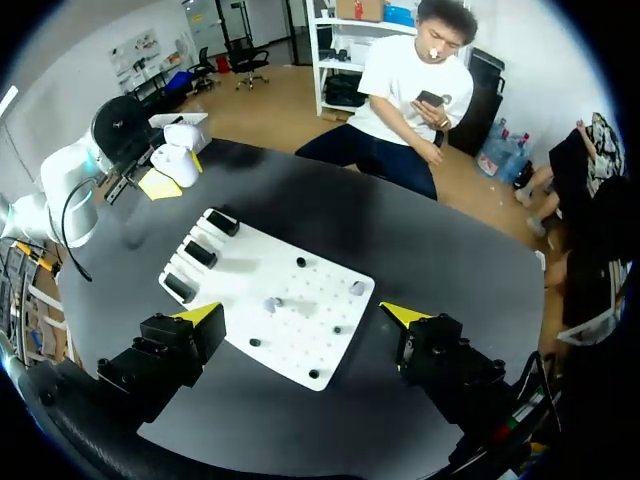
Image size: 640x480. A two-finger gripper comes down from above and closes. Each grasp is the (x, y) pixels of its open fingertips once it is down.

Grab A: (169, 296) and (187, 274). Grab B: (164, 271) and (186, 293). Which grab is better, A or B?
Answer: A

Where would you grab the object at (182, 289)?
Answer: [[175, 300], [191, 278]]

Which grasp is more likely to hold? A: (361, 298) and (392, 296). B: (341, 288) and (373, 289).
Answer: B

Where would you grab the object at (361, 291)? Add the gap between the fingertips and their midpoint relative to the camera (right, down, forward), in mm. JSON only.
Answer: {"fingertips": [[356, 311], [357, 267]], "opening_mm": 57, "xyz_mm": [61, 70, 254]}

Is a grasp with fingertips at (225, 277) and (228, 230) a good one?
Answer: No

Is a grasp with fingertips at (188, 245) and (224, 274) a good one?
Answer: Yes

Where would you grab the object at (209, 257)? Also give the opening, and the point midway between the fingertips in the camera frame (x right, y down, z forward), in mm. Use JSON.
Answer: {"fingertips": [[197, 270], [213, 247]], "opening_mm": 43, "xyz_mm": [-153, 38, 288]}

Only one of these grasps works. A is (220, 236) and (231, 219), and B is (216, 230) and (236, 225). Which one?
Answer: A

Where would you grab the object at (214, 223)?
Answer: [[218, 238], [232, 217]]

